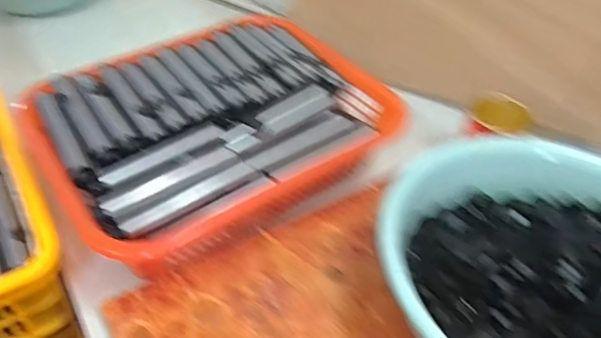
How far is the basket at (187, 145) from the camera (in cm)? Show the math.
Opposite edges: (76, 233), (386, 86)
Physical span ≈ 40.8 cm
Span in the image = √((386 - 76)² + (233 - 86)²) = 343 px
Focal length ≈ 480 px
Depth = focal length · physical span / span in the image = 480 · 40.8 / 343 = 57.1 cm
